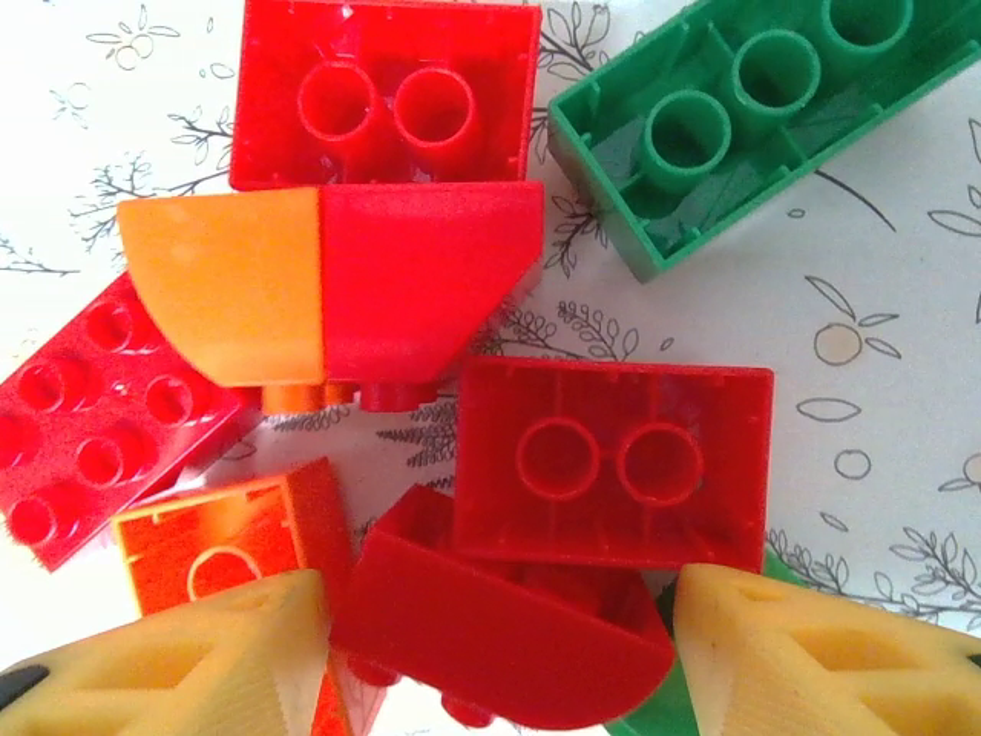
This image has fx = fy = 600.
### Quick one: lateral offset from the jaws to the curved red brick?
From here, 0.6 centimeters to the left.

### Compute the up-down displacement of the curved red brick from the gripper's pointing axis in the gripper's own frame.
Should be 0.6 centimeters up.

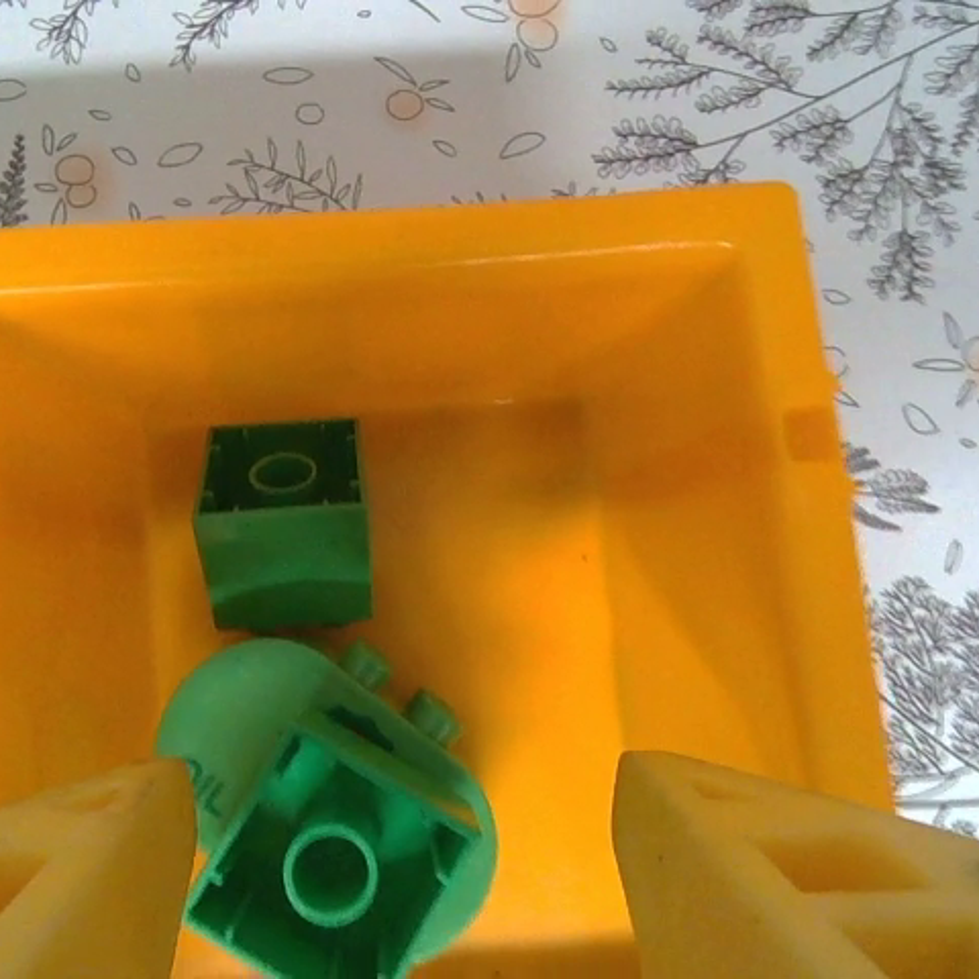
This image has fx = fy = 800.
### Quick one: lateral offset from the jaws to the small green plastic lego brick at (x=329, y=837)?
From here, 1.1 centimeters to the left.

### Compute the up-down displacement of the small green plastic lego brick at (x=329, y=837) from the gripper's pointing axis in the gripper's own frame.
Should be 2.2 centimeters down.

